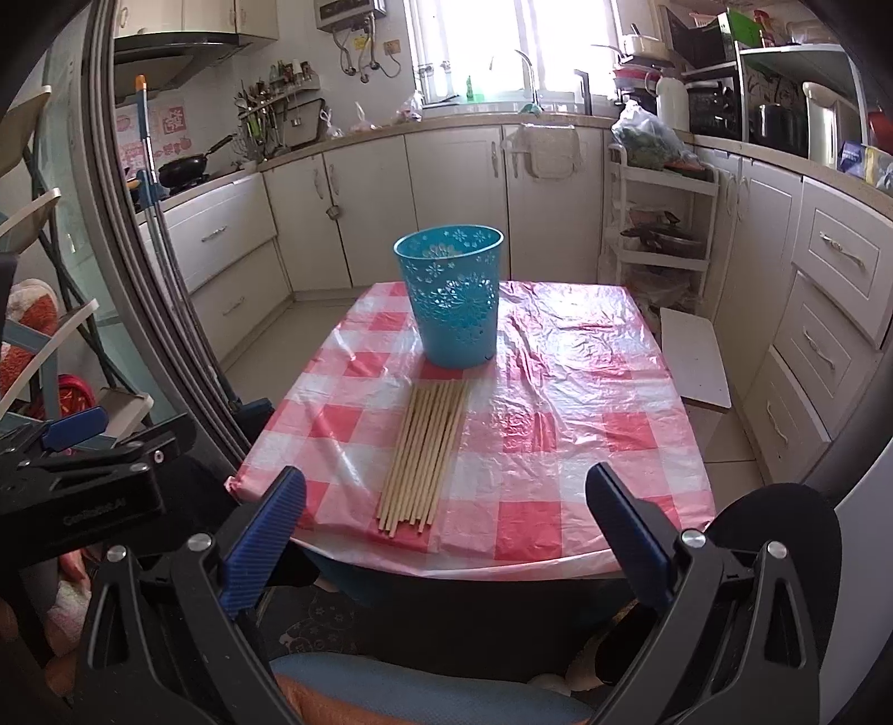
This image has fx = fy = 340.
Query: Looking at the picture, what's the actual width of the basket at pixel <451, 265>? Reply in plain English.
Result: That'd be about 104 millimeters.
